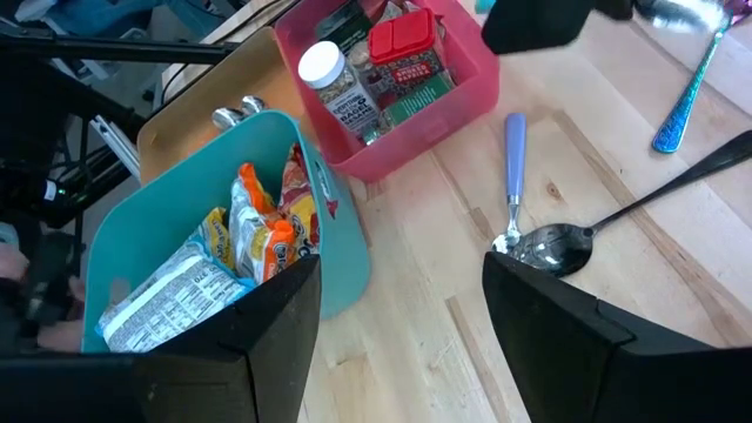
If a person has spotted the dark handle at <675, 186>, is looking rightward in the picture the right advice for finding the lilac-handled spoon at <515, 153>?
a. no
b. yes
a
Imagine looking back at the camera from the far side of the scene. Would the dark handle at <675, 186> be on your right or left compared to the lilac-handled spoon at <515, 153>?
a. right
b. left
b
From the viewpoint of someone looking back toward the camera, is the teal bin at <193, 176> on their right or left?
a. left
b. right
b
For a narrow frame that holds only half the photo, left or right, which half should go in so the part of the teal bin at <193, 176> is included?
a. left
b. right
a
